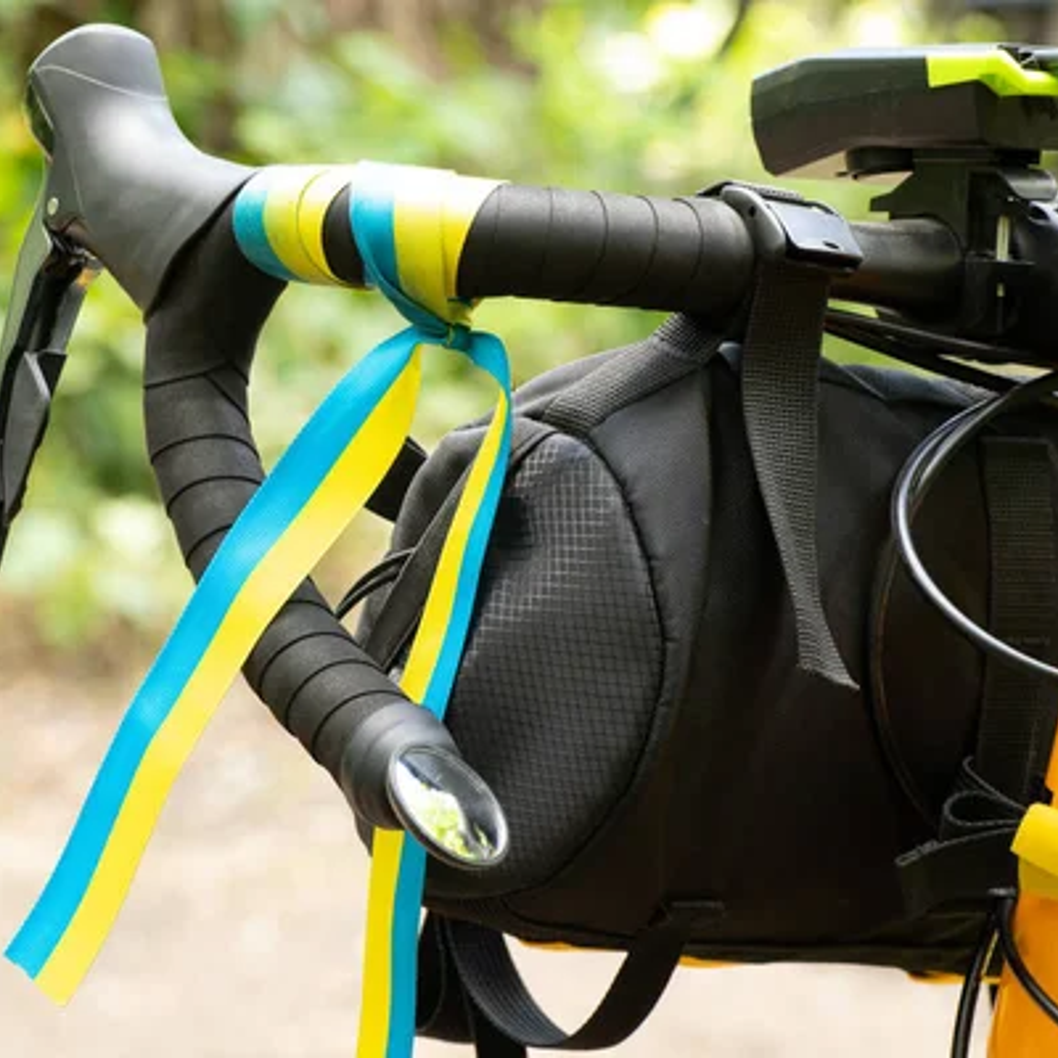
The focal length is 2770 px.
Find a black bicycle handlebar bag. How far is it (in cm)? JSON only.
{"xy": [704, 651], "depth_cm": 78.2}
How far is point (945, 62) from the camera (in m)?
0.793
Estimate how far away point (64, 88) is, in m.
0.822
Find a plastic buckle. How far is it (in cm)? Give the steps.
Location: (794, 228)
Edges: (720, 194), (863, 260)
Span in the image = √((863 - 720)² + (260 - 194)²) = 157 px
Physical span ≈ 4.3 cm
Distance from the camera = focal length · physical span / span in the image = 2770 · 4.3 / 157 = 75.9 cm
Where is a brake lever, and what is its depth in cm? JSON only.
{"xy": [22, 384], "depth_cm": 82.8}
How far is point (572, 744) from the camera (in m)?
0.772
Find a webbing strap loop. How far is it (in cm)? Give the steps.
Location: (789, 392)
Edges: (784, 202), (805, 667)
Span in the image = √((805 - 784)² + (667 - 202)²) = 465 px
Physical span ≈ 12.9 cm
Distance from the camera = focal length · physical span / span in the image = 2770 · 12.9 / 465 = 76.8 cm
